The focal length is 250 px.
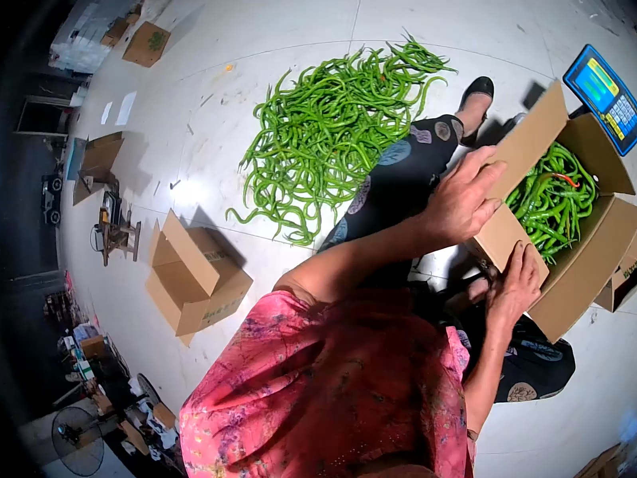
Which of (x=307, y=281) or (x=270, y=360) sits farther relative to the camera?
(x=307, y=281)

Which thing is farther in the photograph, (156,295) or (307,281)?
(156,295)

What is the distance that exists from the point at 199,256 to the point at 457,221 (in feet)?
2.331

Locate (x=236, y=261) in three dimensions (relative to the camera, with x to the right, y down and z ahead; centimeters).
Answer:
(-32.8, 8.9, 93.8)

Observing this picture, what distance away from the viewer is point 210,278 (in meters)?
0.695

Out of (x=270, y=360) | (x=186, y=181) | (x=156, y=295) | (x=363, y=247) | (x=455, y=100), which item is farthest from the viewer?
(x=186, y=181)

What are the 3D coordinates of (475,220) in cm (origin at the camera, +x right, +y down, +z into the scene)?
(19.2, -2.3, 25.6)

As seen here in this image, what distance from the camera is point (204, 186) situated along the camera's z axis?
1.005 m

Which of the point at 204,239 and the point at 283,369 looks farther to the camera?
the point at 204,239

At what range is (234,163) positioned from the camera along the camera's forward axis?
0.927m

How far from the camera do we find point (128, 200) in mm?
1333

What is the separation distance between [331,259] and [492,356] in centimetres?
31.3

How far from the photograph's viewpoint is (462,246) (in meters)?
0.668

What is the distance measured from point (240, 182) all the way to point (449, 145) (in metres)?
0.760

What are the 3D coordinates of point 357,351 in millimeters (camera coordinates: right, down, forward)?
(43, 131, 261)

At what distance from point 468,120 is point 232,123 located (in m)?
0.893

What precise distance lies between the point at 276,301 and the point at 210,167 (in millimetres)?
903

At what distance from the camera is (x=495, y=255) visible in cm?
34.5

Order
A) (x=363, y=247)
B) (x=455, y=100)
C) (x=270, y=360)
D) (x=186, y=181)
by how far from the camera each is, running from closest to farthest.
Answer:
(x=270, y=360) → (x=363, y=247) → (x=455, y=100) → (x=186, y=181)

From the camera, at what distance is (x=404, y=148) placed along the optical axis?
1.082 ft

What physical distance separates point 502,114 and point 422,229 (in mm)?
724

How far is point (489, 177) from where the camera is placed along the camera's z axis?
23.4 centimetres

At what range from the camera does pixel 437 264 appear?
0.693 meters
